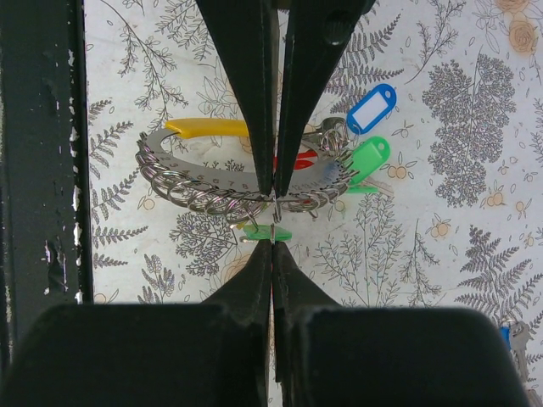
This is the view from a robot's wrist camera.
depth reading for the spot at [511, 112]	28 cm
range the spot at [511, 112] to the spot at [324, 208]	19 cm
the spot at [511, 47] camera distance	28 cm
